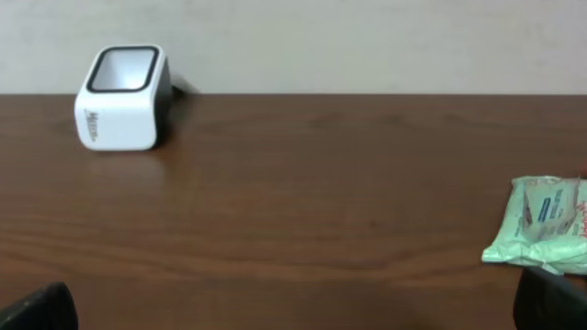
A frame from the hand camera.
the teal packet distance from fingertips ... 29.9 centimetres
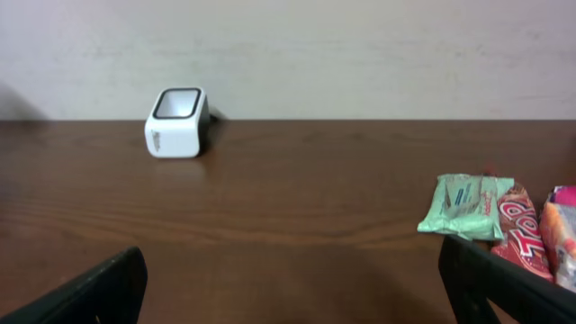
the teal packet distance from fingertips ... 29.6 centimetres
